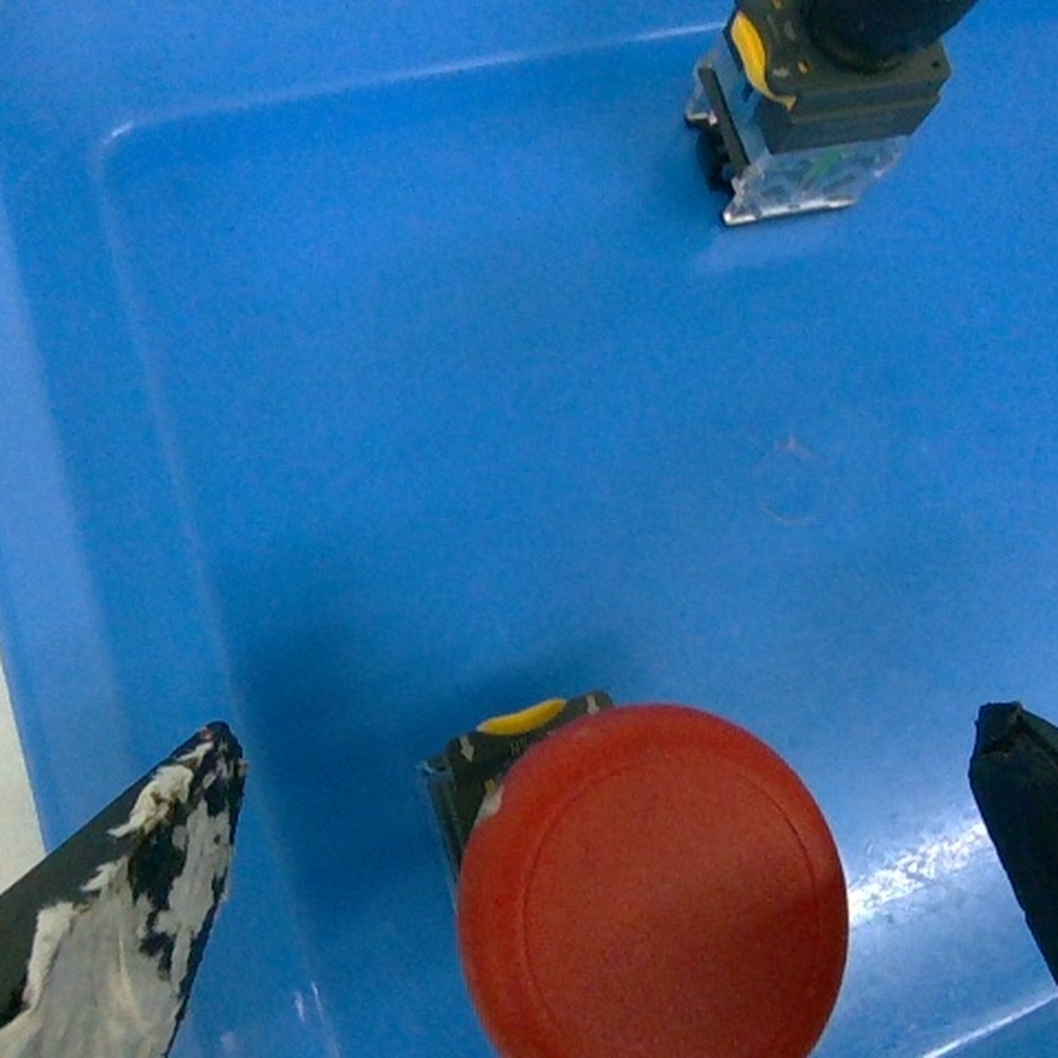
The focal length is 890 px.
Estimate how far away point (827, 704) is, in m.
0.170
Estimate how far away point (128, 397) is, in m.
0.155
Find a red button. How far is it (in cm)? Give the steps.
Pixel: (653, 884)
Edge pixels: (457, 875), (843, 875)
Span in pixels = 843 - 457 = 386 px
Actual span ~ 3.8 cm
Distance from the camera = focal length * actual span / span in pixels = 890 * 3.8 / 386 = 8.8 cm
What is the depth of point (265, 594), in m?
0.156
